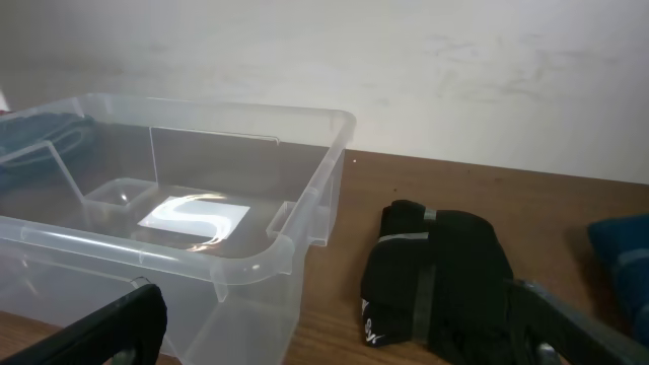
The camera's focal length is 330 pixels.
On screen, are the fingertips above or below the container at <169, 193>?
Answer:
below
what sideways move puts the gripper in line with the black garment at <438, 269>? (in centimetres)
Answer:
right: 10 centimetres
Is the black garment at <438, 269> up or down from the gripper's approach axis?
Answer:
down
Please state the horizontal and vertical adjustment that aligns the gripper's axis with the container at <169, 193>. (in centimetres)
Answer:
left: 22 centimetres, then down: 14 centimetres
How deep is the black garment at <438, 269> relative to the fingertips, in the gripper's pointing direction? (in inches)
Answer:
6 inches
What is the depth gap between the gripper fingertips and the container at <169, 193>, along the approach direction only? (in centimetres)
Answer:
35 centimetres
